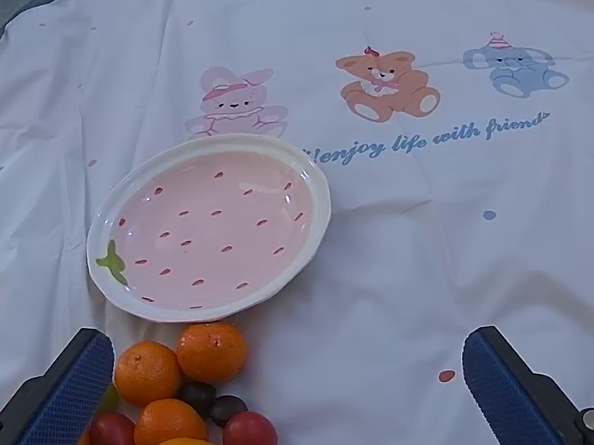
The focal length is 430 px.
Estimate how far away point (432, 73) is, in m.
0.444
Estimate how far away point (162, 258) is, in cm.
33.6
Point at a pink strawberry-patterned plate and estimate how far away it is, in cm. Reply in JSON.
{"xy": [207, 229], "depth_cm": 35.2}
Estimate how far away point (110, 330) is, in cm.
28.6
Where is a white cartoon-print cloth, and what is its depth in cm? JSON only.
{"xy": [566, 170], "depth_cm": 31.3}
